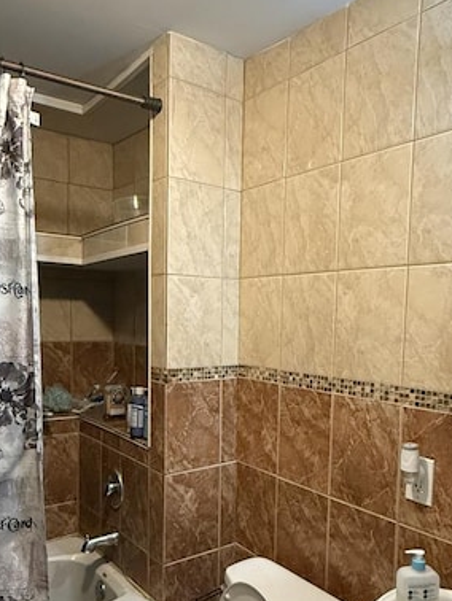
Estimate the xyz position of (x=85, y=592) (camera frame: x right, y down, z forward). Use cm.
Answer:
(-61, 127, 204)

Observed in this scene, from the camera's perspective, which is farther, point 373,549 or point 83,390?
point 83,390

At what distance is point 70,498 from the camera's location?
7.72 feet

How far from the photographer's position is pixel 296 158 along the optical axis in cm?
166

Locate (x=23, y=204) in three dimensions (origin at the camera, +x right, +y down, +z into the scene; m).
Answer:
(-0.60, -0.27, 1.53)

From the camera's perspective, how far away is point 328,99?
158 centimetres

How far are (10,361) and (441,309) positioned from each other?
1.19 meters

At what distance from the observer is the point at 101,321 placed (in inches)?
98.8

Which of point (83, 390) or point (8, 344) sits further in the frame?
point (83, 390)

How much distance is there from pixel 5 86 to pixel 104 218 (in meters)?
1.03

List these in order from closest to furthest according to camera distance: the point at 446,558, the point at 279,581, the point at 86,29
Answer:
the point at 446,558, the point at 279,581, the point at 86,29

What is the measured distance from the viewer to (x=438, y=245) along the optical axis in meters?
1.26

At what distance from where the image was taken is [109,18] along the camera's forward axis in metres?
1.65

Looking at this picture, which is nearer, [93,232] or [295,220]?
[295,220]

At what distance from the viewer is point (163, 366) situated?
168cm

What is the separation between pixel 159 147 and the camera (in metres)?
1.76

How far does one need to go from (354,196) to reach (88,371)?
156cm

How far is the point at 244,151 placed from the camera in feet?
6.12

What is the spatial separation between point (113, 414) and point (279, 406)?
0.83 meters

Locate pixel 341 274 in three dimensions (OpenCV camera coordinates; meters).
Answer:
(0.33, -0.06, 1.49)

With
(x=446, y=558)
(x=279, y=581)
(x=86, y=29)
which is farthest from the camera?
(x=86, y=29)

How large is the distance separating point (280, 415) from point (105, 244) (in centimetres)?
101

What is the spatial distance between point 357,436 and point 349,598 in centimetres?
47
